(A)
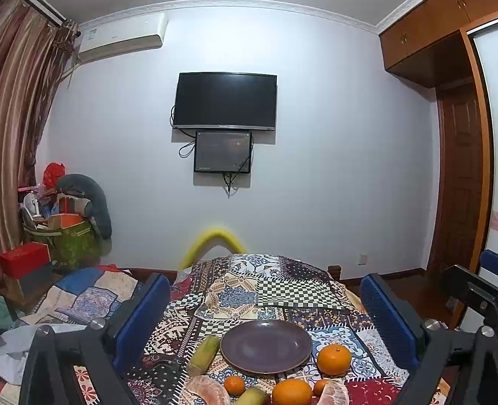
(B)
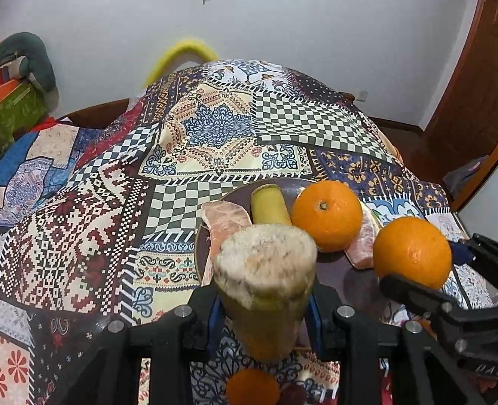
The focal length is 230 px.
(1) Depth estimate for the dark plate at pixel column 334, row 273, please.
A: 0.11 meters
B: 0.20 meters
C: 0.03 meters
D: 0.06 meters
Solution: B
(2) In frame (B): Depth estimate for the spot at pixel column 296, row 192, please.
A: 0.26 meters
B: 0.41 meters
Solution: A
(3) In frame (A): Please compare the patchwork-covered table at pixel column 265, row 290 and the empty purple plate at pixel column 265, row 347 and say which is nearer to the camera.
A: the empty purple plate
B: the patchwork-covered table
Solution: A
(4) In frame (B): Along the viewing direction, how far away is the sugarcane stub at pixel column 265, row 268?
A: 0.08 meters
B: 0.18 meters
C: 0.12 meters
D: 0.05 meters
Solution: A
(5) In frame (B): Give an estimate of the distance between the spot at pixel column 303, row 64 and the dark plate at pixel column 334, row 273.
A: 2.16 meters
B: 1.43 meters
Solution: B
